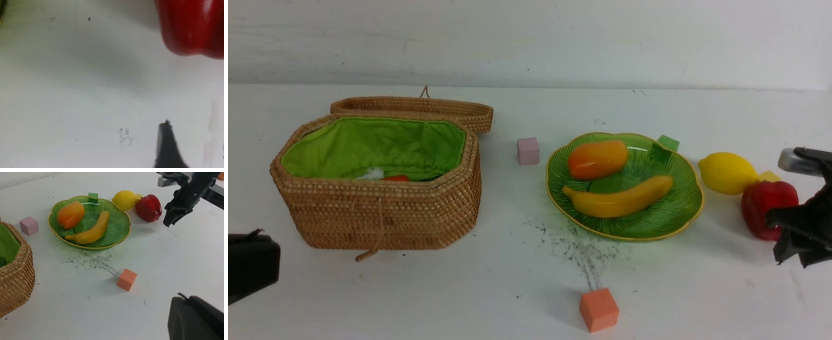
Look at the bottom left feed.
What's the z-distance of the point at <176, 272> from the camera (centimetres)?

61.7 cm

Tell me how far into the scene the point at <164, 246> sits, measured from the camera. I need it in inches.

27.1 in

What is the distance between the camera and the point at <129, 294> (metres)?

0.539 m

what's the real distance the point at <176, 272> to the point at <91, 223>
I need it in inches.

12.1 in

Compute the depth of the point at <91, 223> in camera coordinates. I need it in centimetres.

69.6 cm

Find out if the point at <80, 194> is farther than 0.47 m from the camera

Yes

